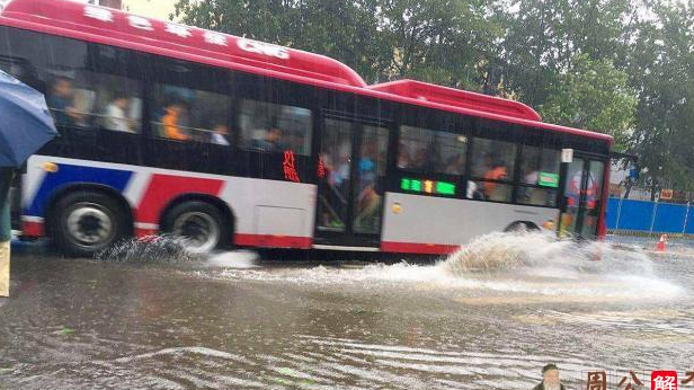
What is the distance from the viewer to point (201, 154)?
8.87 meters

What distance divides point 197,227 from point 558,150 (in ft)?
24.7

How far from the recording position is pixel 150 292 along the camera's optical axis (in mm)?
6417

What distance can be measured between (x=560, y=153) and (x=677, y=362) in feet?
24.3

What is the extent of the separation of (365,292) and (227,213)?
294 centimetres

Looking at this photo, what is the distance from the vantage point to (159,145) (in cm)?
860

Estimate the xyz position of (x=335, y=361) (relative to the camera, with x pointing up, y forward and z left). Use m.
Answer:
(-1.29, 4.44, 0.09)

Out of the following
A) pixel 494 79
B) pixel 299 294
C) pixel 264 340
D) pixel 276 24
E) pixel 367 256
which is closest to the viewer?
pixel 264 340

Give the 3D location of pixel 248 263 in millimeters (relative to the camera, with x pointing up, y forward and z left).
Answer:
(-1119, 9408, 1617)

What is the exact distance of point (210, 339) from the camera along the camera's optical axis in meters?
4.75

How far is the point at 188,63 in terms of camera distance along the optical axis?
28.7ft

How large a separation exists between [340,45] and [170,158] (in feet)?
53.4

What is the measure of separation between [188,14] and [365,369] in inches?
830

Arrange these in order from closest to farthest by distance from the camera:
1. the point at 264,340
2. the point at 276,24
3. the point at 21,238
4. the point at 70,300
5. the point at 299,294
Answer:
the point at 264,340
the point at 70,300
the point at 299,294
the point at 21,238
the point at 276,24

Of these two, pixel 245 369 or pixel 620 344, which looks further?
pixel 620 344

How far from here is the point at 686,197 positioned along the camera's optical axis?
37493 mm

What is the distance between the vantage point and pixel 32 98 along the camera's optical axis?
354cm

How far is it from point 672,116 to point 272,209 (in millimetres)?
32778

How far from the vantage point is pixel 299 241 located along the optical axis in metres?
9.59

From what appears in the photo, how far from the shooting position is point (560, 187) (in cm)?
1213

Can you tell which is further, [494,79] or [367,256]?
[494,79]

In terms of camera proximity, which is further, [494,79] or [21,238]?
[494,79]

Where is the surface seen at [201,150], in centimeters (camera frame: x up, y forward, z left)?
(68, 886, 225)
